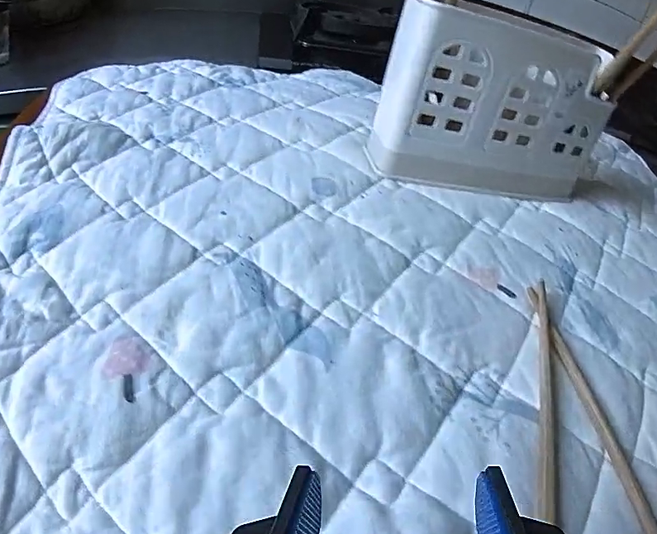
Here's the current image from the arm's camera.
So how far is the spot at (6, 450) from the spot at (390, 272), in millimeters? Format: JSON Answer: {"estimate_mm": 221}
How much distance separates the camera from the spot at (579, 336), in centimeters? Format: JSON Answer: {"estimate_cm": 28.1}
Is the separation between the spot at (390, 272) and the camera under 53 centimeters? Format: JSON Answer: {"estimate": true}
